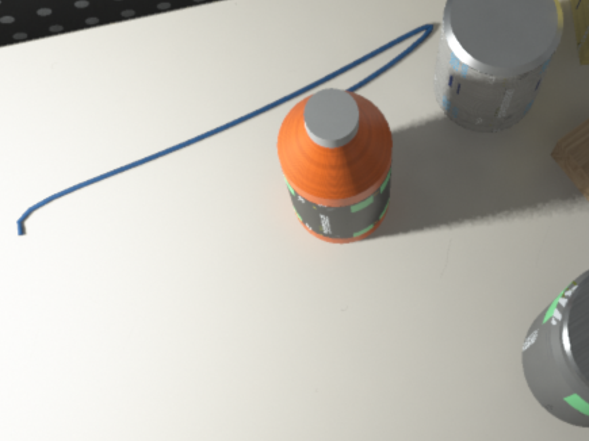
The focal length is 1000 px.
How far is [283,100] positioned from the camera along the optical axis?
0.719 meters

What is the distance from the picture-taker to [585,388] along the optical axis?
53.1 cm

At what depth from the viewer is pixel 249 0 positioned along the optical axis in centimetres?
74.5

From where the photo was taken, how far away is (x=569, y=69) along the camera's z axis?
2.336 feet

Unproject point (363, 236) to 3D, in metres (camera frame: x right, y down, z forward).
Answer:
(0.048, 0.011, 0.686)

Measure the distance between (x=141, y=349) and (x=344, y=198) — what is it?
19.7 centimetres

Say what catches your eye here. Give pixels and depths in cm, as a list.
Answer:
- bottle (337, 164): 56.5 cm

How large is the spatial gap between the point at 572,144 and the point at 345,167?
18.7 cm

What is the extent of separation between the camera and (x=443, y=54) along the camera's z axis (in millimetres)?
635

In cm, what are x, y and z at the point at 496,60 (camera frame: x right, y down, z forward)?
(12.2, -9.7, 60.1)

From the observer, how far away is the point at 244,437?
66.5cm

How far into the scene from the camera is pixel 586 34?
0.685 metres

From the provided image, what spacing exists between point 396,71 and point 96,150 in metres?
0.223

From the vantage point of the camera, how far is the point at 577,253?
0.678m
